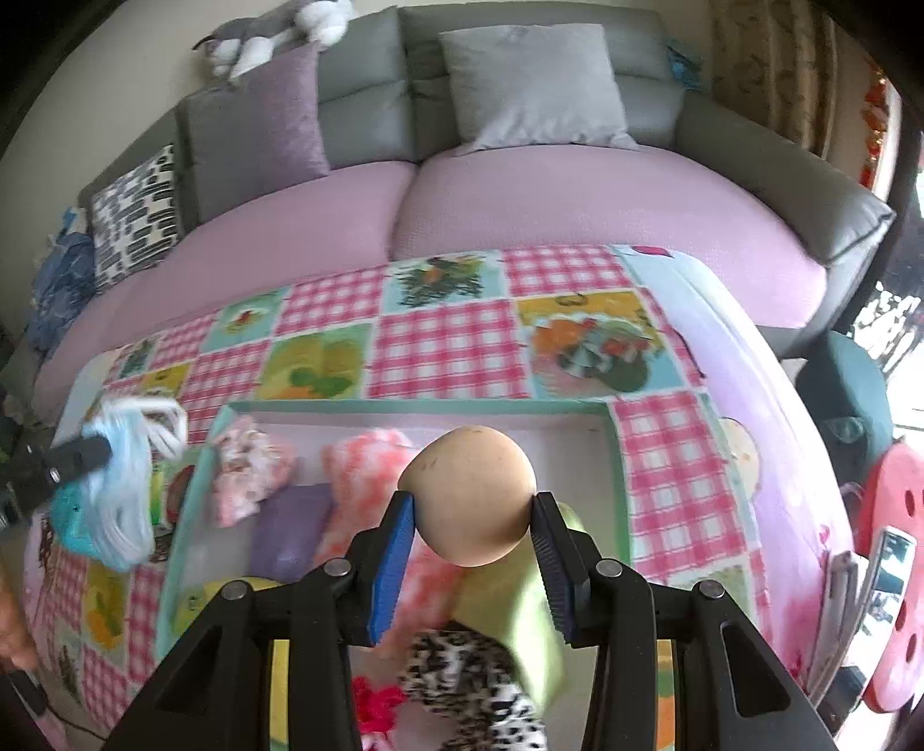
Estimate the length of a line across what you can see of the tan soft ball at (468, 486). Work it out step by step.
Physical span ≈ 5.0 cm
Edges: (443, 435), (504, 557)
Apparent span = √((504 - 443)² + (557 - 435)²) = 136 px
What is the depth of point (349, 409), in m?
0.231
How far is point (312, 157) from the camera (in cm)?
61.0
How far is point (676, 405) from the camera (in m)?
0.219
